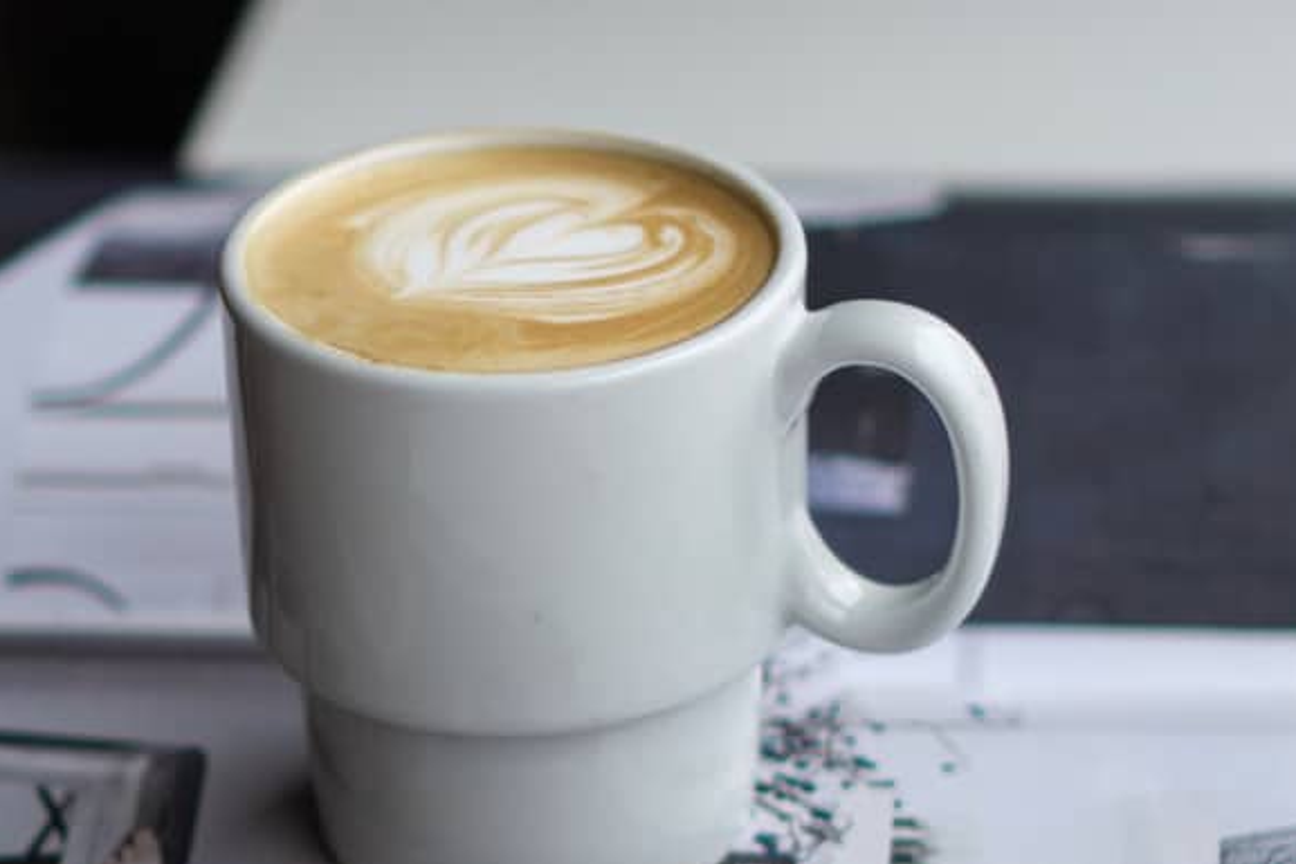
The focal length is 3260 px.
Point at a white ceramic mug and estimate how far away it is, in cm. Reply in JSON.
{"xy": [567, 577], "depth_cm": 46.4}
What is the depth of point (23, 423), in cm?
61.8
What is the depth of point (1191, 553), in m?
0.567
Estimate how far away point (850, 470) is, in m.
0.586
